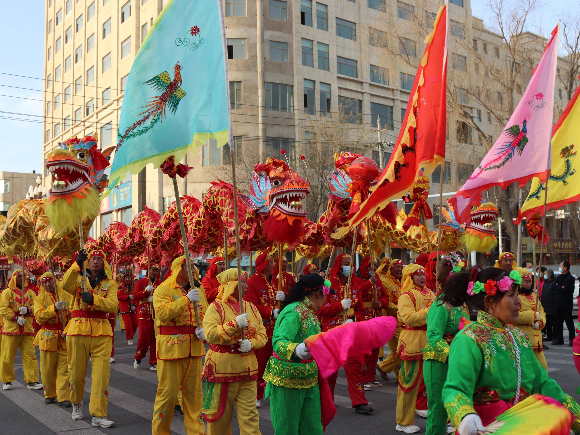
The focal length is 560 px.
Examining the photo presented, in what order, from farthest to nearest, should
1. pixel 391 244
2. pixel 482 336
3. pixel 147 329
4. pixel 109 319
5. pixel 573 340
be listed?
1. pixel 391 244
2. pixel 147 329
3. pixel 109 319
4. pixel 573 340
5. pixel 482 336

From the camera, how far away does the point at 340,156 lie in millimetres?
8728

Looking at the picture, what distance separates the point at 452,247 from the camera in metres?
10.5

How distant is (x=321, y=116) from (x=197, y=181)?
742 cm

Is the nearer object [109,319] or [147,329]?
[109,319]

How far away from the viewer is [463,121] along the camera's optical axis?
21.0 metres

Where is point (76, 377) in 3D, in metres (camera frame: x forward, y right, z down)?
(6.67, -2.52, 1.89)

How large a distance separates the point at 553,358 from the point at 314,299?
323 inches

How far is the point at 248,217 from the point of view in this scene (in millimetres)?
7939

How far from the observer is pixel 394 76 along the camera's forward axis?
28502 mm

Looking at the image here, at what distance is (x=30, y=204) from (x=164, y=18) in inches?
162

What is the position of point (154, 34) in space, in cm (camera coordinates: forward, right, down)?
(559, -135, -182)

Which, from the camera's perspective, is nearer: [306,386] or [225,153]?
[306,386]

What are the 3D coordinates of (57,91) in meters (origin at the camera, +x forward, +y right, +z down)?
(45.51, -18.75, -10.14)

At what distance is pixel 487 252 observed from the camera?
911cm

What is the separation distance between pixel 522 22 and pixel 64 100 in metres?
36.1

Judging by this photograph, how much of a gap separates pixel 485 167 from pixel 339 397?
3.73 metres

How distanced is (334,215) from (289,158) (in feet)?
66.7

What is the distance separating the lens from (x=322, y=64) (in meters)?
32.3

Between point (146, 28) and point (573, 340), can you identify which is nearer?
point (573, 340)

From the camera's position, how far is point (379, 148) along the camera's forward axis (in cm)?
2278

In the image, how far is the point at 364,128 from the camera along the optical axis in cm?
2887

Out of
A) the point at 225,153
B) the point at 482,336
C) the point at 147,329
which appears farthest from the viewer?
the point at 225,153
